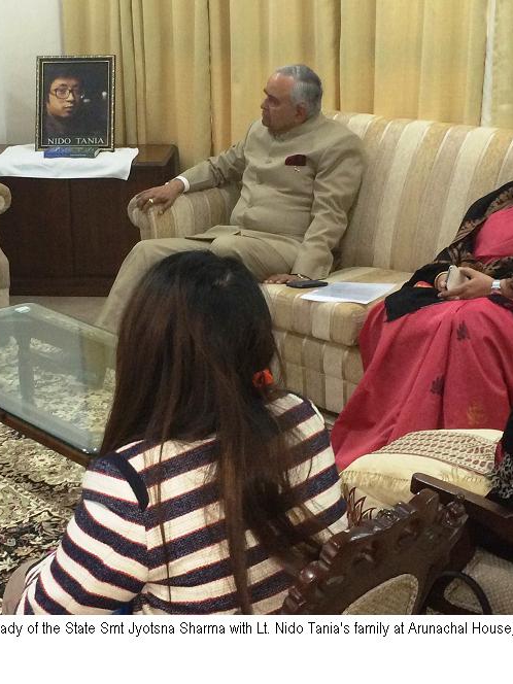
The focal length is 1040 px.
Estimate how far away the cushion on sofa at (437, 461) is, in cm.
207.4
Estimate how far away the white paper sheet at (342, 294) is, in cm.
337.5
